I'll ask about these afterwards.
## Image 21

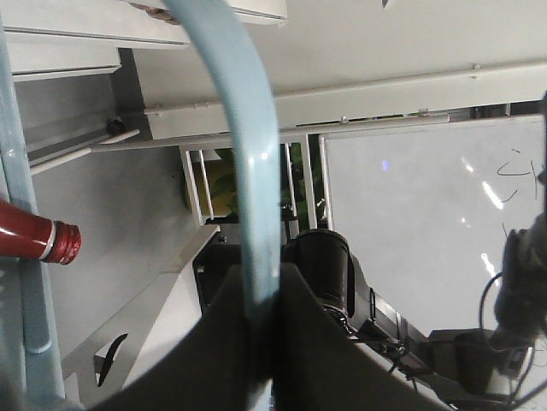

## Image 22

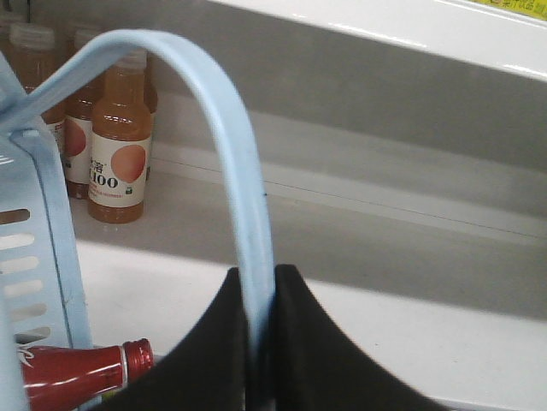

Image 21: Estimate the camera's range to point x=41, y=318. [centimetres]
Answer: 27.0
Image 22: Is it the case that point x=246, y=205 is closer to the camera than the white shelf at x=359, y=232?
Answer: yes
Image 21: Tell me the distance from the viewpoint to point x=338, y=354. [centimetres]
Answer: 7.3
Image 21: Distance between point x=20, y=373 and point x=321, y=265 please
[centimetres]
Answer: 27.7
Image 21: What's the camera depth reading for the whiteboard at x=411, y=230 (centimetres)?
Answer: 114.4
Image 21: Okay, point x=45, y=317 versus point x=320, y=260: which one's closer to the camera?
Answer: point x=45, y=317
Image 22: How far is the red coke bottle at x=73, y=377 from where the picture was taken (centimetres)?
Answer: 22.8
